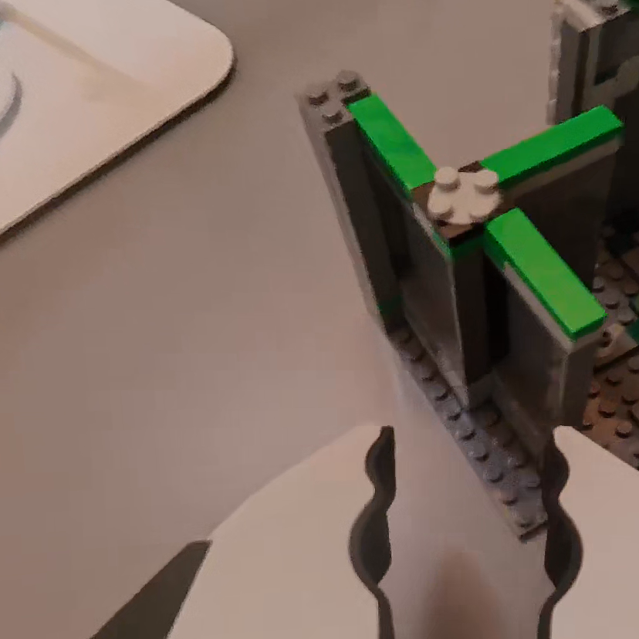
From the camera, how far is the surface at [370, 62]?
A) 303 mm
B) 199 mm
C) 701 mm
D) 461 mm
A) 303 mm
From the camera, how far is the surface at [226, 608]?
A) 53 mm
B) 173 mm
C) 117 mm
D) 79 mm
D) 79 mm
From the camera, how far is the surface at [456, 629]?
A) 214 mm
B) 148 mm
B) 148 mm
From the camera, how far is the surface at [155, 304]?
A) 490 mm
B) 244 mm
B) 244 mm
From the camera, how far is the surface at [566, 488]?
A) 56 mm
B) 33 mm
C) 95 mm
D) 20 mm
C) 95 mm
